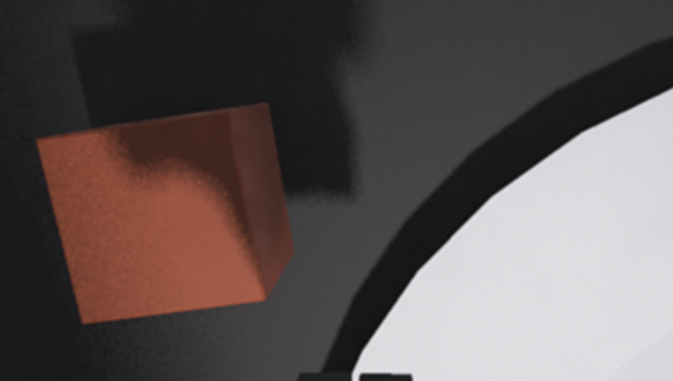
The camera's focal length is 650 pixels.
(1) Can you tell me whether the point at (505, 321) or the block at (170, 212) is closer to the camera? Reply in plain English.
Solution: In the depth comparison of the point at (505, 321) and the block at (170, 212), the closer one is the block at (170, 212).
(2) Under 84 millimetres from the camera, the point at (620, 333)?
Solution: no
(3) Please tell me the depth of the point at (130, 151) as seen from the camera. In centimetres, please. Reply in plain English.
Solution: The z-distance from the camera to the point at (130, 151) is 12.4 centimetres.
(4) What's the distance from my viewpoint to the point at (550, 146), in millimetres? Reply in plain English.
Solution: The point at (550, 146) has a depth from the camera of 153 millimetres.
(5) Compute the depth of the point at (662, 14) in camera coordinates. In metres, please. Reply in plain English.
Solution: The camera is separated from the point at (662, 14) by 0.145 metres.
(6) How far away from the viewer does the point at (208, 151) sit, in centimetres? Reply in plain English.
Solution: The camera sees the point at (208, 151) at a depth of 12.3 centimetres.
